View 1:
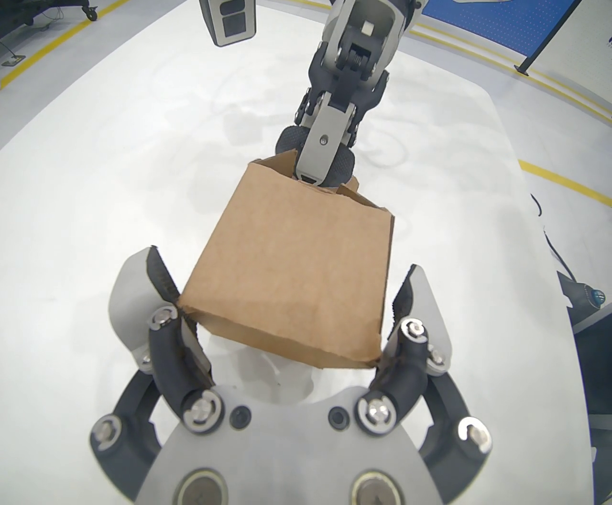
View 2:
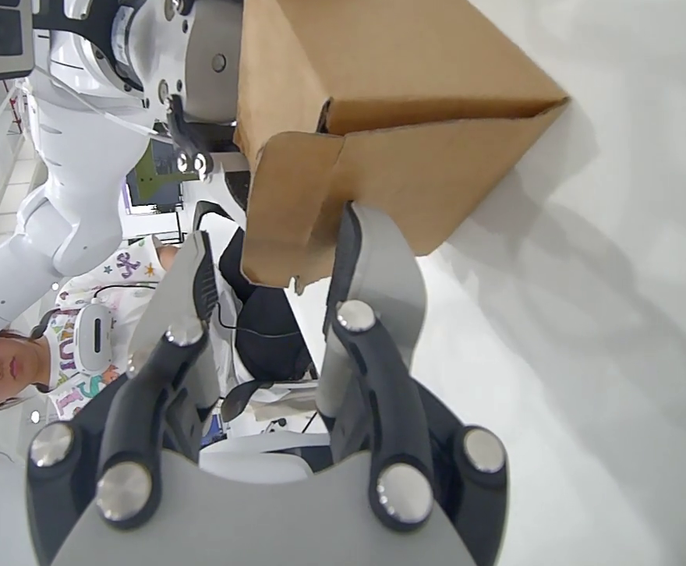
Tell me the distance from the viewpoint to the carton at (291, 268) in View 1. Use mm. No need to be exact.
Around 96 millimetres.
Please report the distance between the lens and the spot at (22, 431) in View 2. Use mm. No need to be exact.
About 3747 millimetres.
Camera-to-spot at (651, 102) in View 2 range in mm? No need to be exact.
Estimated at 93 millimetres.
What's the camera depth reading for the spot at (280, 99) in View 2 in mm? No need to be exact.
107 millimetres.
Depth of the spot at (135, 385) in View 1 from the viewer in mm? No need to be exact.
The camera is 76 millimetres from the spot at (135, 385) in View 1.
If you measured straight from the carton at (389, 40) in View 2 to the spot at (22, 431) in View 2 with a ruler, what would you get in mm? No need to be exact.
5377 millimetres or so.
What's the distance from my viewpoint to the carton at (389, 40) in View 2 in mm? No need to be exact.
Roughly 102 millimetres from the viewpoint.
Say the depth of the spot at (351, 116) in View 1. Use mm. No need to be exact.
Around 138 millimetres.
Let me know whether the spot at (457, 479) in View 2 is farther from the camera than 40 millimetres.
yes
